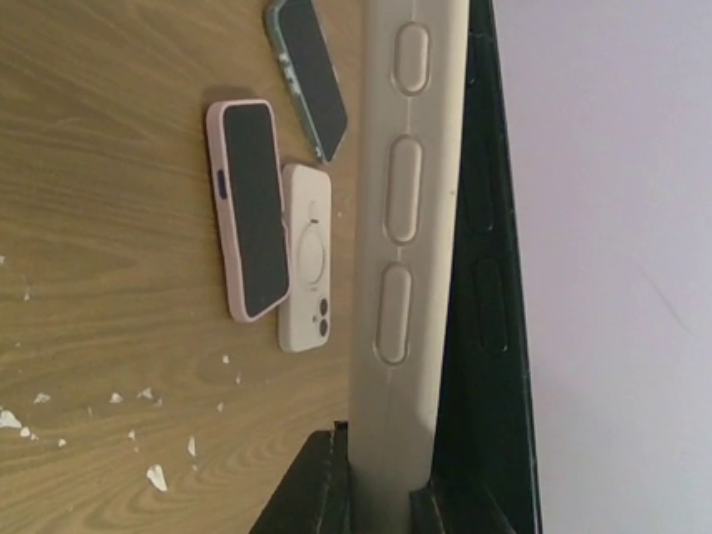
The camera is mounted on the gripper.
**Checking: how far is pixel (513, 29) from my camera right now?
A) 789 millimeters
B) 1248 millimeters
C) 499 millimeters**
A

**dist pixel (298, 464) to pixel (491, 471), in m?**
0.025 meters

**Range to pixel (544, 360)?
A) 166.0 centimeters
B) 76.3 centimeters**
B

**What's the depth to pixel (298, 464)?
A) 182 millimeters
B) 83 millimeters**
B

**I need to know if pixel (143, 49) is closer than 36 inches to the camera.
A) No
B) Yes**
B

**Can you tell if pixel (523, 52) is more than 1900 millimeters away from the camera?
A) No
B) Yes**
A

